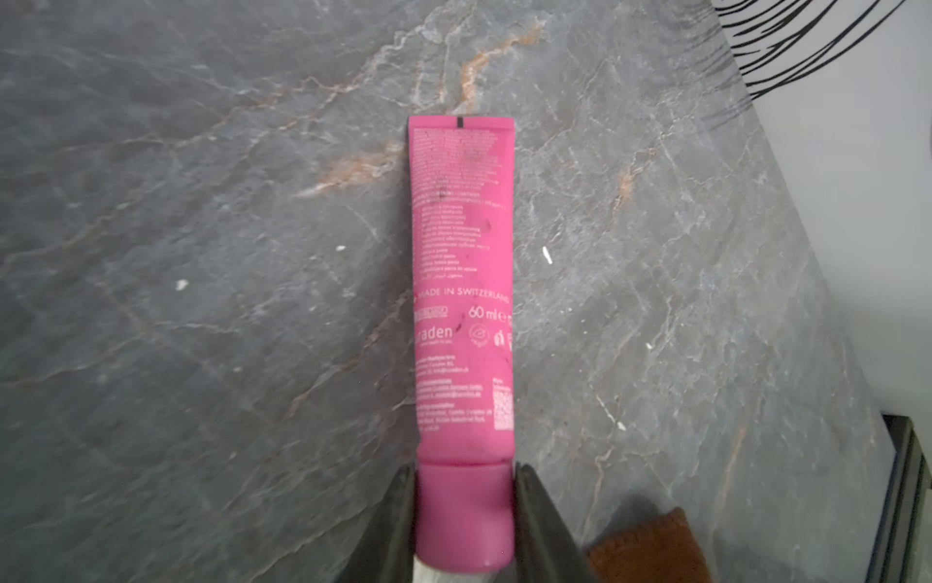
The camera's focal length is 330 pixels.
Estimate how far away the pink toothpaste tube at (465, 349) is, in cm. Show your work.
Actual size: about 3.0 cm
Edges: (415, 349), (511, 349)
Apparent size = 511 - 415 = 96 px
Distance from the camera = focal length * actual size / apparent size = 330 * 3.0 / 96 = 10.3 cm
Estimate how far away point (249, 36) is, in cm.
11.8
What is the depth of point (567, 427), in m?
0.151
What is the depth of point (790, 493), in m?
0.226
